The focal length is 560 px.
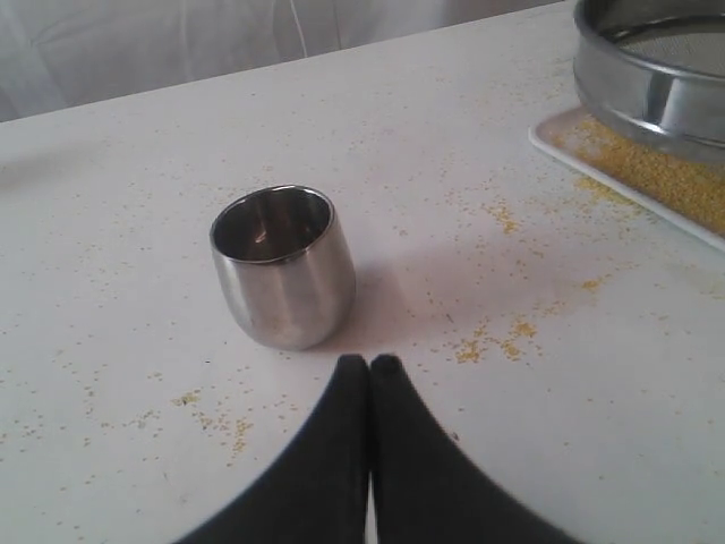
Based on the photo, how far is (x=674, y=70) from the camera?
0.302 metres

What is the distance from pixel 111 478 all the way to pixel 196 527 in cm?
5.6

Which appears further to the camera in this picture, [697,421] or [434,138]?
[434,138]

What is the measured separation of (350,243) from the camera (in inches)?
15.32

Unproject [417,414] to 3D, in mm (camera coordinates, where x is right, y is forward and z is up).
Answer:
(9, 90, -27)

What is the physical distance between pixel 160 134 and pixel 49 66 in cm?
26.8

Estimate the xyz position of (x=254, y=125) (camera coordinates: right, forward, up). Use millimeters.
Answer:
(-106, 557, 122)

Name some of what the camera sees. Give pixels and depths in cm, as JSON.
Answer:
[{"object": "cup", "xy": [283, 272], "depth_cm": 27.1}]

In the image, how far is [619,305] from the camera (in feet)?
1.032

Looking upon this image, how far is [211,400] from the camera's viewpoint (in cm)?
30.2

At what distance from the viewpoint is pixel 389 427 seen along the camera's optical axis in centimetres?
8.7

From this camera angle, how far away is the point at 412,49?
0.659m

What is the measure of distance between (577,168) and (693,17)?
17.1cm

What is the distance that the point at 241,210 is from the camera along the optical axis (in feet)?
1.008

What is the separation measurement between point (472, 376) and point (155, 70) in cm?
63.6

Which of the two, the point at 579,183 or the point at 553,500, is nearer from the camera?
the point at 553,500

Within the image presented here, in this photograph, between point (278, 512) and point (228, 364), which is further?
point (228, 364)

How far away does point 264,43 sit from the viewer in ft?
2.445
